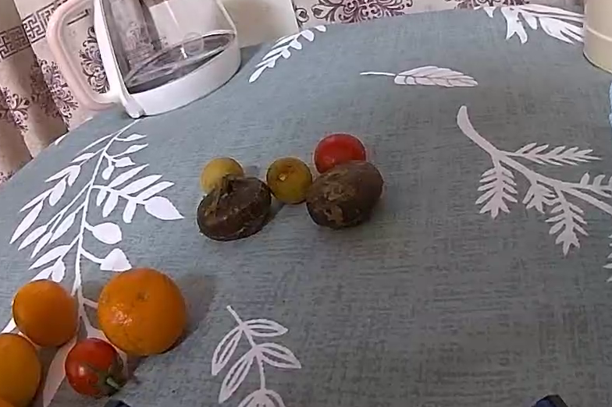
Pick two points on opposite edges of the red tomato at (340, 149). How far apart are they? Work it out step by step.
Real size ≈ 2.8 cm
Edge pixels: (313, 158), (361, 143)
Size in pixels = √((361 − 313)² + (158 − 143)²) = 50 px
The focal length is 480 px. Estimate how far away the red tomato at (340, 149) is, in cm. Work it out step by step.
Depth = focal length × real size / size in pixels = 480 × 2.8 / 50 = 26.9 cm
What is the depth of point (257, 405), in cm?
17.3
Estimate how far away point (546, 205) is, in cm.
21.3
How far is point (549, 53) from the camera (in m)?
0.36
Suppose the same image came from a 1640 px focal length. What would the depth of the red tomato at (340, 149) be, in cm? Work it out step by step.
Depth = focal length × real size / size in pixels = 1640 × 2.8 / 50 = 91.8 cm
